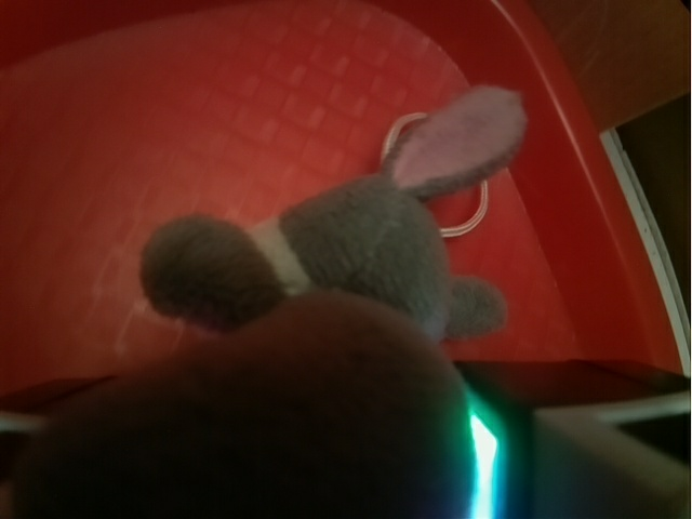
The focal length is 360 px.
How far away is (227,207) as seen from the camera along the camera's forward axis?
0.076 m

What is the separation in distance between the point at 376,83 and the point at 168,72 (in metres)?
0.050

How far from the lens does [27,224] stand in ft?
0.215

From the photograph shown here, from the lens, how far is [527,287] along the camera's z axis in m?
0.094

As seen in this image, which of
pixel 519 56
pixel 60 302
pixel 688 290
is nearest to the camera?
pixel 60 302

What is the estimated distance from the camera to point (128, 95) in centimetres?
7.3

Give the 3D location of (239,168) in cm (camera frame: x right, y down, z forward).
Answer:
(-2.0, -2.1, 7.8)

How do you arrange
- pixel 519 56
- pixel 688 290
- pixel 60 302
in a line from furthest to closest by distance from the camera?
pixel 688 290
pixel 519 56
pixel 60 302

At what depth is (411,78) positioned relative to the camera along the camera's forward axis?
93 millimetres

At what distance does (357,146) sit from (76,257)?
0.065 m

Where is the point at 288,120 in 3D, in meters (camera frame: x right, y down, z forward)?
(-0.009, -0.034, 0.082)

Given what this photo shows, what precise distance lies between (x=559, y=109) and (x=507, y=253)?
0.038 m

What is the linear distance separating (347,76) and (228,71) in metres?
0.029

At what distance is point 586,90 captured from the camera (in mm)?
89

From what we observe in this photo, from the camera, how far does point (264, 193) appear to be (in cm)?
7.9

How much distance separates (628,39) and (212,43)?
0.099 metres

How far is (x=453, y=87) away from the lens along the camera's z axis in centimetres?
9.6

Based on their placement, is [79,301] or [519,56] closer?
[79,301]

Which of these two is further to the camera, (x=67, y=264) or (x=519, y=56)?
(x=519, y=56)

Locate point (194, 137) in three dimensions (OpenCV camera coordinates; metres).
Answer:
(-0.029, -0.028, 0.076)

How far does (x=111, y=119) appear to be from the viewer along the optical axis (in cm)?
7.2

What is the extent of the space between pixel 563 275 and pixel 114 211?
11.1 cm

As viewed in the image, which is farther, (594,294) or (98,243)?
(594,294)
